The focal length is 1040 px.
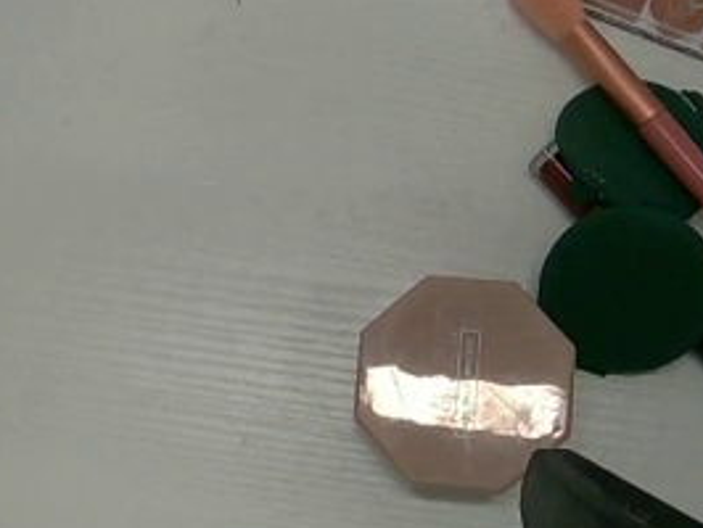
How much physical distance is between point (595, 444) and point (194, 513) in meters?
0.129

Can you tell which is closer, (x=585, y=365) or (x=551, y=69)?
(x=585, y=365)

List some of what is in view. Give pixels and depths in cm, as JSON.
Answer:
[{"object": "pink octagonal compact", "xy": [461, 386], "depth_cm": 30.5}, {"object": "pink brush", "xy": [640, 96], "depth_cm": 33.7}]

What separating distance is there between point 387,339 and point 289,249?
0.055 metres

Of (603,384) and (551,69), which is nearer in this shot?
(603,384)

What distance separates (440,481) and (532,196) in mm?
102

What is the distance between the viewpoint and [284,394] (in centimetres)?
33.3

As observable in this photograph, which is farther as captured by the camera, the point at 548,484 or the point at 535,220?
the point at 535,220

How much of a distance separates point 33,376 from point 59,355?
1.1 cm

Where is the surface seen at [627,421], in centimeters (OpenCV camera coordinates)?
(8.6, 4.9, 32.8)

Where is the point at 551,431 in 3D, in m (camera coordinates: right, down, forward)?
(0.057, 0.049, 0.301)

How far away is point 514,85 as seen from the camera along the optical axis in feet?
1.164

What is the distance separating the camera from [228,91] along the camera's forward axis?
358 mm

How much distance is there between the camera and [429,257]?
342 millimetres

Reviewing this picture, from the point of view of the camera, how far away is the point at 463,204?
1.135 ft

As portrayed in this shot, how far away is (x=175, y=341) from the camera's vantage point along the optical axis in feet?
1.111

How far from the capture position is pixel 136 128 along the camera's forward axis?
35.6cm

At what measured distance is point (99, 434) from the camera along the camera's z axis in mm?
332
